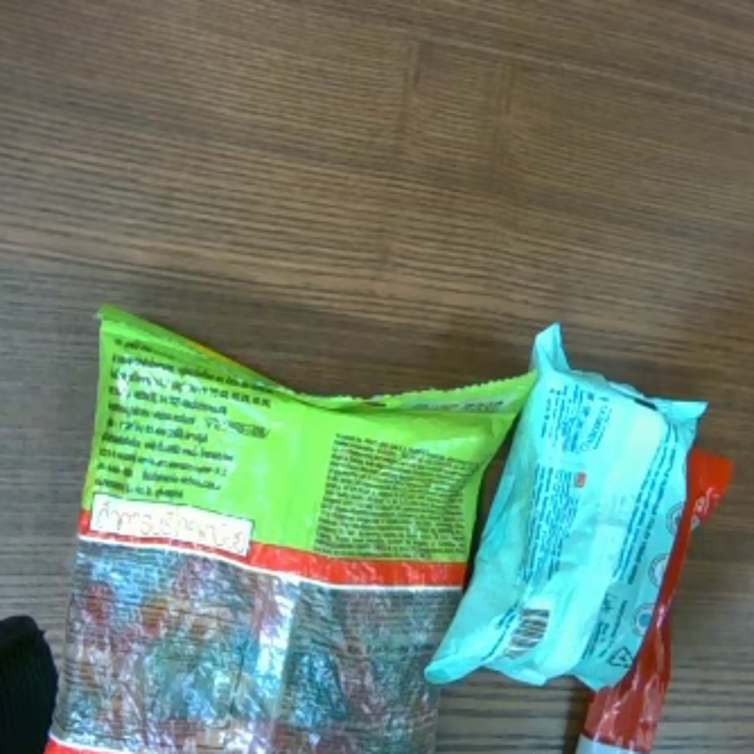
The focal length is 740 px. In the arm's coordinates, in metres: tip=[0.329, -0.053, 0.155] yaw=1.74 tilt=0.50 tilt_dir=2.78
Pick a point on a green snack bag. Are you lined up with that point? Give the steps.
Green snack bag: at (276, 518)
Going straight down, the gripper lands at: (301, 488)
Gap right in the picture ≈ -0.008 m
Gap up in the picture ≈ -0.009 m
Picture right, in the arm's axes = (cos(yaw), sin(yaw)) = (cos(1.74), sin(1.74)) = (-0.168, 0.986)
Picture up, in the arm's axes = (-sin(yaw), cos(yaw)) = (-0.986, -0.168)
Move = gap right × picture right + gap up × picture up = -0.008 × (-0.168, 0.986) + (-0.009) × (-0.986, -0.168) = (0.010, -0.006) m
New position = tip + move = (0.329, -0.053) + (0.010, -0.006) = (0.339, -0.059) m
Length of the move = √(0.010² + (-0.006)²) = 0.012 m
Lined up (within 0.02 m)? 0.012 < 0.02, so yes
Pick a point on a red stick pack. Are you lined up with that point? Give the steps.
Red stick pack: at (617, 737)
Going straight down, the gripper lands at: (301, 488)
Gap right in the picture ≈ 0.123 m
Gap up in the picture ≈ -0.103 m
Picture right, in the arm's axes = (cos(yaw), sin(yaw)) = (cos(1.74), sin(1.74)) = (-0.168, 0.986)
Picture up, in the arm's axes = (-sin(yaw), cos(yaw)) = (-0.986, -0.168)
Move = gap right × picture right + gap up × picture up = 0.123 × (-0.168, 0.986) + (-0.103) × (-0.986, -0.168) = (0.081, 0.139) m
New position = tip + move = (0.329, -0.053) + (0.081, 0.139) = (0.410, 0.086) m
Length of the move = √(0.081² + 0.139²) = 0.161 m
Lined up (within 0.02 m)? 0.161 ≥ 0.02, so no
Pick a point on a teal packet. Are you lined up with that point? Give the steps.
Teal packet: at (558, 606)
Going straight down, the gripper lands at: (301, 488)
Gap right in the picture ≈ 0.085 m
Gap up in the picture ≈ -0.041 m
Picture right, in the arm's axes = (cos(yaw), sin(yaw)) = (cos(1.74), sin(1.74)) = (-0.168, 0.986)
Picture up, in the arm's axes = (-sin(yaw), cos(yaw)) = (-0.986, -0.168)
Move = gap right × picture right + gap up × picture up = 0.085 × (-0.168, 0.986) + (-0.041) × (-0.986, -0.168) = (0.026, 0.091) m
New position = tip + move = (0.329, -0.053) + (0.026, 0.091) = (0.355, 0.038) m
Length of the move = √(0.026² + 0.091²) = 0.095 m
Lined up (within 0.02 m)? 0.095 ≥ 0.02, so no
